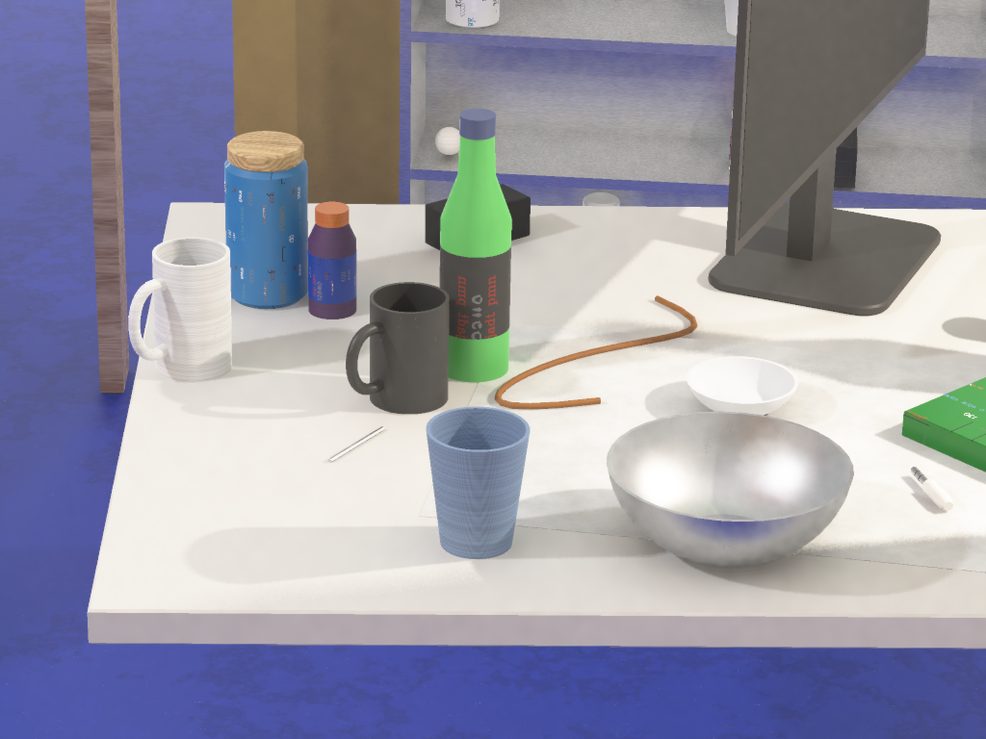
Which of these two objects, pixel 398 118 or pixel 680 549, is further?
pixel 398 118

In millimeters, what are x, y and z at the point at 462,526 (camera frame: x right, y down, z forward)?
(-23, 119, 2369)

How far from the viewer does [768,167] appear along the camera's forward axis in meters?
2.681

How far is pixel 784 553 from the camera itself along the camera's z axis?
7.700 feet

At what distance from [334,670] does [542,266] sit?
825 mm

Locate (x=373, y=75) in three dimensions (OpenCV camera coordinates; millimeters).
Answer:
(-176, -432, 4613)

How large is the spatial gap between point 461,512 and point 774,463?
0.871 feet

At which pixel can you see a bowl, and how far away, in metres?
(729, 485), 2.464 metres

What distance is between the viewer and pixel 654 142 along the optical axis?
177.74 inches

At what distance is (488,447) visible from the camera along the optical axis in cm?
240.8

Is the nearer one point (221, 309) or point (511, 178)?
point (221, 309)

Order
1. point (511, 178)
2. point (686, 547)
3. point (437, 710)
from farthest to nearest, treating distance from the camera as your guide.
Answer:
1. point (511, 178)
2. point (437, 710)
3. point (686, 547)

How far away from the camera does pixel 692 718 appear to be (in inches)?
137.21

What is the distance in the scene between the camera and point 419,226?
2.989m

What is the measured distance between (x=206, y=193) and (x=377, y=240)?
6.482ft

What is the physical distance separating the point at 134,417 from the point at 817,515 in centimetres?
60.7

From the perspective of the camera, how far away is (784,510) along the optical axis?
96.00 inches

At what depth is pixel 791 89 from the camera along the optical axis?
2700 mm
